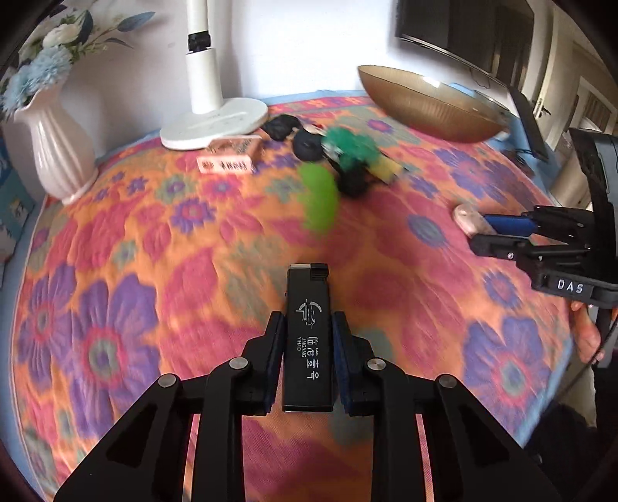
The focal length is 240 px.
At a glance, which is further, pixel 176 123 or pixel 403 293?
pixel 176 123

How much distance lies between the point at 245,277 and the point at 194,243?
0.049m

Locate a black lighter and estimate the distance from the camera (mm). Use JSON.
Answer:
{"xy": [307, 340], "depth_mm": 108}

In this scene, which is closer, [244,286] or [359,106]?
[244,286]

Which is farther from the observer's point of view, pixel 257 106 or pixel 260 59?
pixel 260 59

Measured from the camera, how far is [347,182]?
0.177m

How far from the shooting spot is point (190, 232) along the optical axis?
0.161 metres

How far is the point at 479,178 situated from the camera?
229 millimetres

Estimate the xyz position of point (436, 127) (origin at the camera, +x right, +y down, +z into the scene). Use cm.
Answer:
(17.1, -17.1, 24.2)

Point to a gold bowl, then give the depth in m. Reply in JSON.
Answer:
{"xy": [429, 104], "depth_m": 0.209}

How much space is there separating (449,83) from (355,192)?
0.747 meters

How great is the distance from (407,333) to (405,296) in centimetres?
2.4

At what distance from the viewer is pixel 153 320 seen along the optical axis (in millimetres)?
119

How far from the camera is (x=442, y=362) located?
0.109 meters

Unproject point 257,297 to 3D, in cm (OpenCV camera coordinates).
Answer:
(-2.8, 2.3, 13.3)

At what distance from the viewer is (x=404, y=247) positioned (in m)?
0.158

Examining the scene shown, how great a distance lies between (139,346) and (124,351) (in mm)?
13

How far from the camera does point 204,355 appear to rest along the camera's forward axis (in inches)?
4.37

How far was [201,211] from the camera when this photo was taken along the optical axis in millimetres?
174
